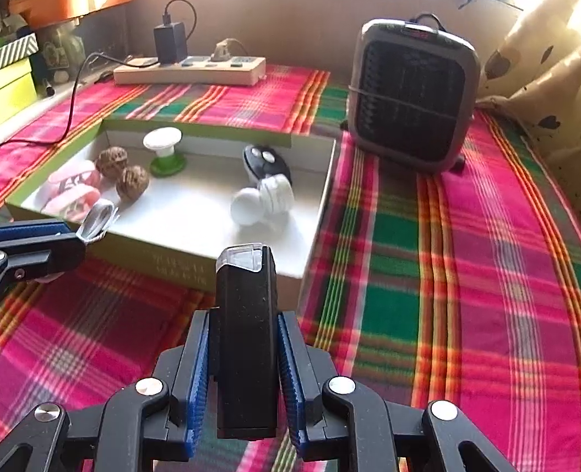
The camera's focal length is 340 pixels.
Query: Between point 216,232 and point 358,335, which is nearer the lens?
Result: point 358,335
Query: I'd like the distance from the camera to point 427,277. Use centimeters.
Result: 21.9
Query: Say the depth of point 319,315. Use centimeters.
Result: 19.4
